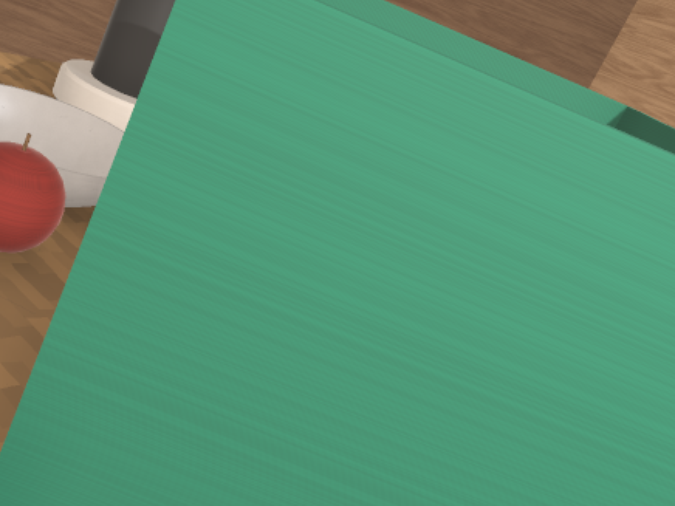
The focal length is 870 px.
### How far away from the viewer does pixel column 531, row 454 sit? Report lengths in cm. Answer in a sentence.
Its depth is about 27.4 centimetres.

### How far away from the viewer does pixel column 342, row 401 sit? Report lengths in cm. Answer in a sentence.
Its depth is about 26.5 centimetres.

### How far away from the viewer does pixel column 637, row 254 sit? Report lengths in cm. Answer in a sentence.
Its depth is about 25.3 centimetres.

### How far away from the viewer does pixel column 342, row 364 sit? Report lengths in cm. Answer in a sentence.
Its depth is about 26.0 centimetres.

### How far away from the viewer does pixel column 217, row 325 sit? Report lengths in cm. Answer in a sentence.
Its depth is about 25.4 centimetres.

### How far away from the viewer does pixel column 171, row 325 sit? Report lengths in cm. Answer in a sentence.
Its depth is about 25.3 centimetres.

### I'm wondering how far pixel column 342, row 401 is from pixel column 531, row 454. Report lengths in cm. Tell me briefly.
Estimated: 5.9 centimetres.

### What's the distance from my viewpoint to pixel column 392, row 389? Report lengths in cm. Answer in a sentence.
The depth is 26.4 centimetres.

